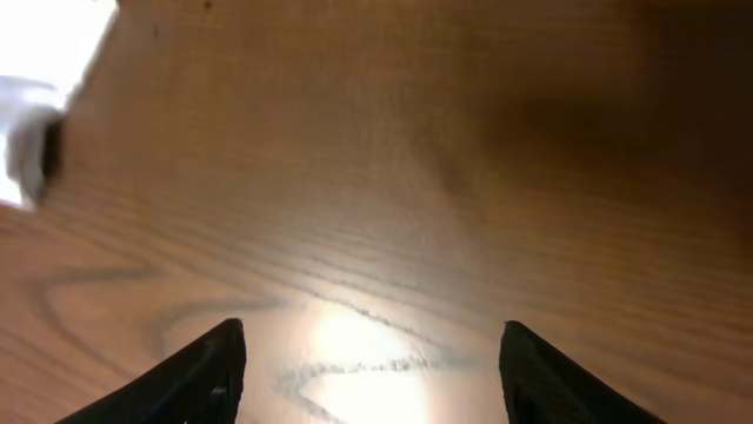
Determine the left-right offset of the garment near [48, 71] from the fingertips. Give it in inches. Answer: Left by 8.4 inches.
Am I supposed to move up or down in my camera frame to point at the garment near [48, 71]? Answer: Up.
